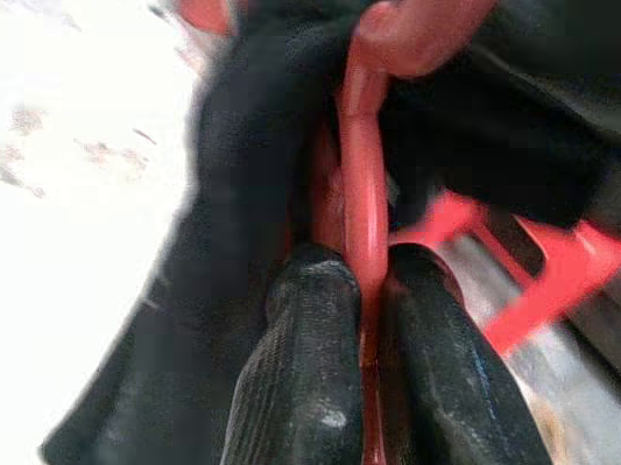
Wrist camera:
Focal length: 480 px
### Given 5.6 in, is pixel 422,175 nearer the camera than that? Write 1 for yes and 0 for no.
1

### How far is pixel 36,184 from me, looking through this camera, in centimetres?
The camera is 86.5 cm from pixel 36,184.

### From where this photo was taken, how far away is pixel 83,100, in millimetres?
It's roughly 1006 mm from the lens.

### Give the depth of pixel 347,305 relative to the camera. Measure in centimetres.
Its depth is about 7.3 cm.

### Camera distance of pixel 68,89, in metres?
Estimated at 1.009 m.

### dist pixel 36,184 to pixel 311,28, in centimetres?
It's about 92.0 cm.

